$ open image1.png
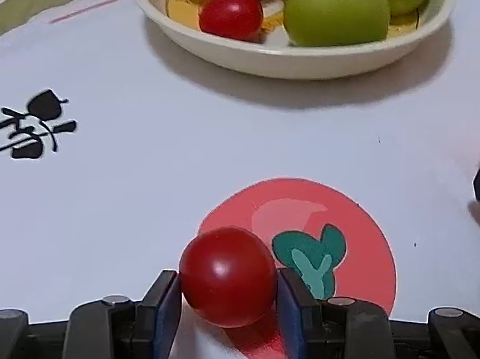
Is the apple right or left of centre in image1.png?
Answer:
right
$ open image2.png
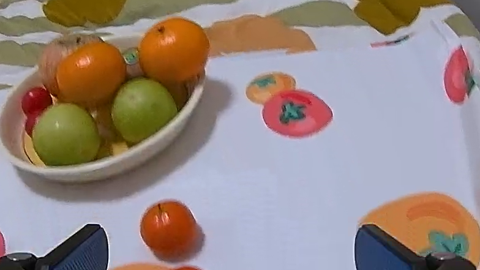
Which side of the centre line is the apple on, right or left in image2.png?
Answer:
left
